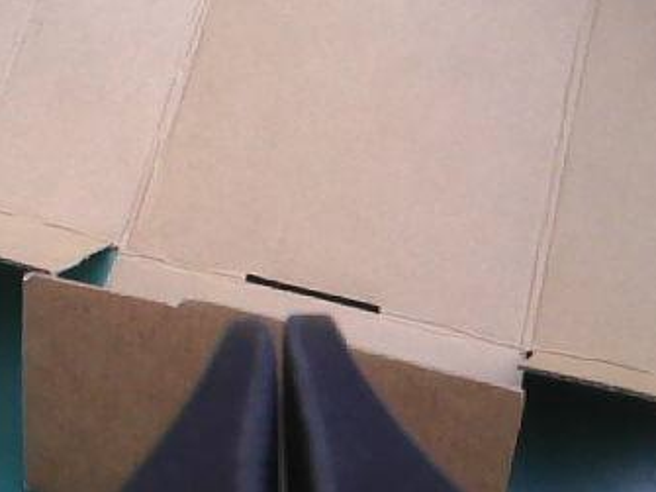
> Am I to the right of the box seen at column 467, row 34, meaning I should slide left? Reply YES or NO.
NO
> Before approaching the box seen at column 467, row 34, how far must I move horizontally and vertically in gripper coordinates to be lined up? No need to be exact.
It's 8 cm to the right and 3 cm down in the gripper's frame.
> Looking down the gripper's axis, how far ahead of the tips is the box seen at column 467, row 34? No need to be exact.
Something like 30 cm.
